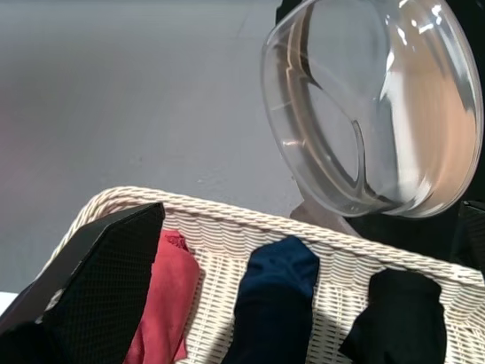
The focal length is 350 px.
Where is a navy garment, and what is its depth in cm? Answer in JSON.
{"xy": [262, 362], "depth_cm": 28.3}
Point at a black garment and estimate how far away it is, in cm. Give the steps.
Position in the image: (395, 343)
Opposite edges: (350, 332), (445, 332)
Apparent size = 445 − 350 = 95 px
Real size ≈ 8.5 cm
Depth = focal length × real size ÷ apparent size = 350 × 8.5 ÷ 95 = 31.3 cm
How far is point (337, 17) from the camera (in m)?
0.353
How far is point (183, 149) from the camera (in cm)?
104.2
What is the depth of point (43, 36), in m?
1.653
